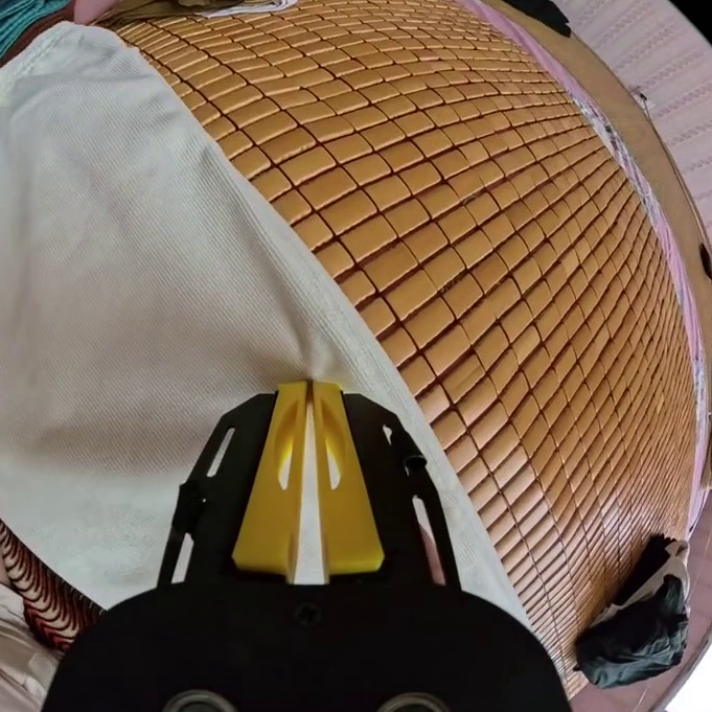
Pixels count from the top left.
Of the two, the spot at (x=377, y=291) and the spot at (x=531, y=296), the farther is the spot at (x=531, y=296).
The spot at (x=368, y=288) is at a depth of 8.1 inches.
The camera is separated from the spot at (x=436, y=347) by 8.7 inches.
